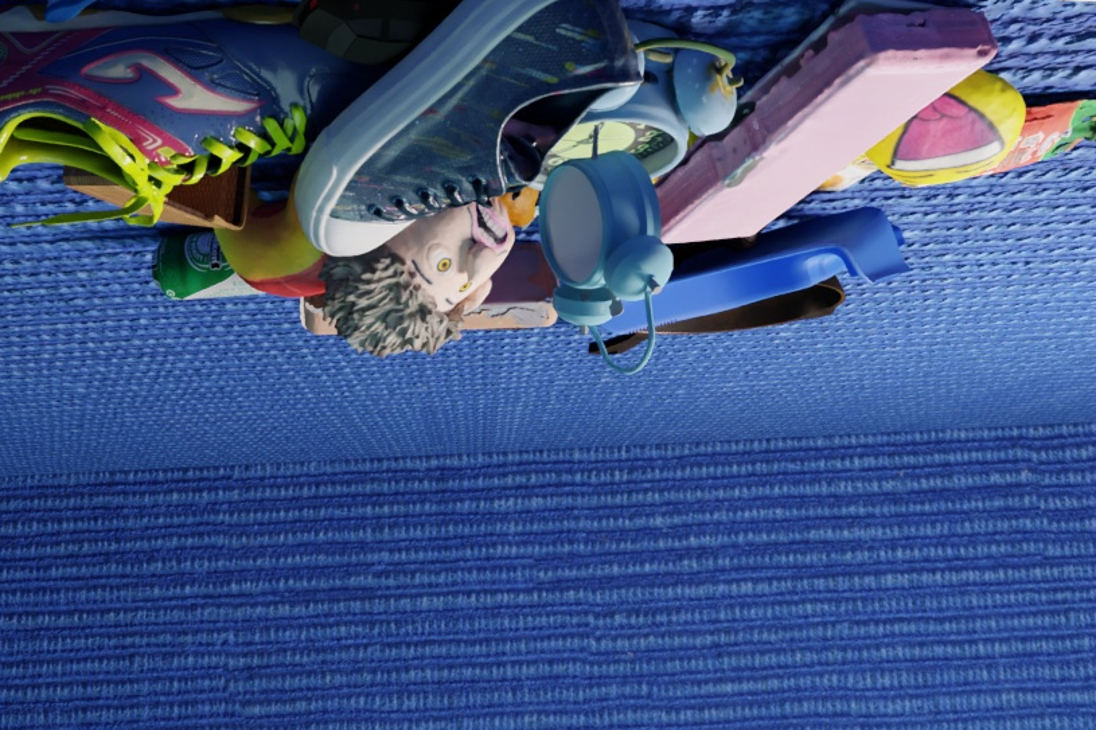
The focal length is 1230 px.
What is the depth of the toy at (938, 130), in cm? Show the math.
Endpoints: (898, 181), (1017, 90)
Actual size ≈ 9.0 cm
Size in pixels = √((1017 - 898)² + (181 - 90)²) = 150 px
Depth = focal length · actual size / size in pixels = 1230 · 9.0 / 150 = 73.8 cm
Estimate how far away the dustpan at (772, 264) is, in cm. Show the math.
Endpoints: (601, 327), (906, 262)
Actual size ≈ 24.6 cm
Size in pixels = √((906 - 601)² + (327 - 262)²) = 312 px
Depth = focal length · actual size / size in pixels = 1230 · 24.6 / 312 = 97.0 cm
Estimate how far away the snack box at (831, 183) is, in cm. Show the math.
Endpoints: (697, 148), (876, 162)
Actual size ≈ 12.0 cm
Size in pixels = √((876 - 697)² + (162 - 148)²) = 180 px
Depth = focal length · actual size / size in pixels = 1230 · 12.0 / 180 = 82.0 cm
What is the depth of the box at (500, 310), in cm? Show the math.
Endpoints: (301, 302), (552, 290)
Actual size ≈ 21.4 cm
Size in pixels = √((552 - 301)² + (302 - 290)²) = 251 px
Depth = focal length · actual size / size in pixels = 1230 · 21.4 / 251 = 104.9 cm
